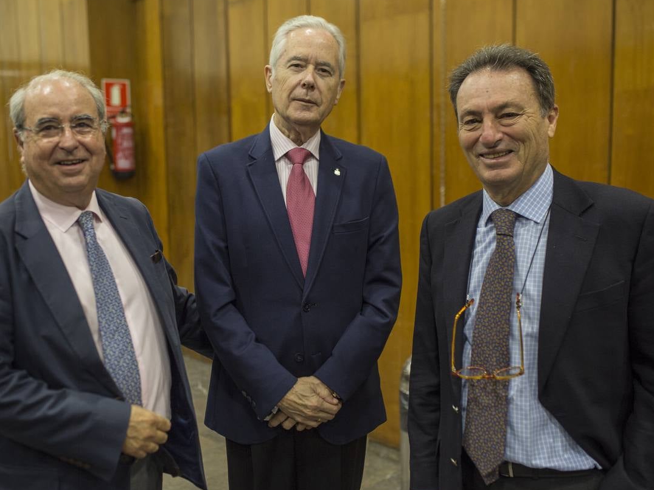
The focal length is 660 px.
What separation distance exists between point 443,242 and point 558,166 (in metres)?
1.52

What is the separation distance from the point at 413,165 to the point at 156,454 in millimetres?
2230

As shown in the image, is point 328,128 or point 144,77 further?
point 144,77

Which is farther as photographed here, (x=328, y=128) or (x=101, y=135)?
(x=328, y=128)

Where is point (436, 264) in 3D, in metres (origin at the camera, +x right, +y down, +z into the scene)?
(0.27, 0.05, 1.67)

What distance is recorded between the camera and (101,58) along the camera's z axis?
5.37 m

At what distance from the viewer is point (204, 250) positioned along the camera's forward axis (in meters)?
1.86

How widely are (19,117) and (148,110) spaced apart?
3995 millimetres

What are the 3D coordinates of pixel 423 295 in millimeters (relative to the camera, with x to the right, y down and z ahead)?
(247, 130, 1710)

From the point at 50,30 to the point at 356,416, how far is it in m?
5.61

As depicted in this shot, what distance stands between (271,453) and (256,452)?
0.04m

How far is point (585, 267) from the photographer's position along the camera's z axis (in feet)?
4.66

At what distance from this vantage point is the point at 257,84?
4.48 metres

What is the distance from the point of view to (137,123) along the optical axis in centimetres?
552

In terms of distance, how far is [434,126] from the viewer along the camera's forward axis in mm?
3396

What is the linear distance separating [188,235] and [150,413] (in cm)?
376

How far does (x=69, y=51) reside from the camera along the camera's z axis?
5.82 meters

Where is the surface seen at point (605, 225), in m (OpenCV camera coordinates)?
(0.59, -0.04, 1.45)

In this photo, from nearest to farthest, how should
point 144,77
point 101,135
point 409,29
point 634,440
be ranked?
point 634,440 → point 101,135 → point 409,29 → point 144,77

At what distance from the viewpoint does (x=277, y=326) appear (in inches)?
72.4

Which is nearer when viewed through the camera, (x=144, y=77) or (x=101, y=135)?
(x=101, y=135)

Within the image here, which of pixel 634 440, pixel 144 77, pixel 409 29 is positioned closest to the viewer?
pixel 634 440

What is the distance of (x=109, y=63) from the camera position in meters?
5.40
